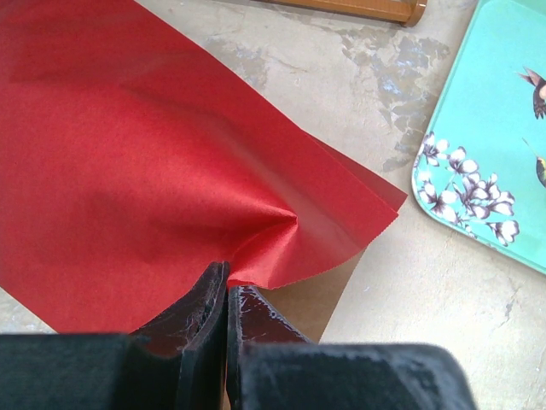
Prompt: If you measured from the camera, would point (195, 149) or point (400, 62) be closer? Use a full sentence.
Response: Between point (195, 149) and point (400, 62), the one that comes first in depth is point (195, 149).

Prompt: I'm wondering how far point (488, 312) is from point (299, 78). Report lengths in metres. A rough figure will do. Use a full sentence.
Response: A straight line from point (299, 78) to point (488, 312) would be 0.31 m long.

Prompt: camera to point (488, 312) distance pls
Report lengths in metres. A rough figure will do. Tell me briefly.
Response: The image puts point (488, 312) at a depth of 0.39 m.

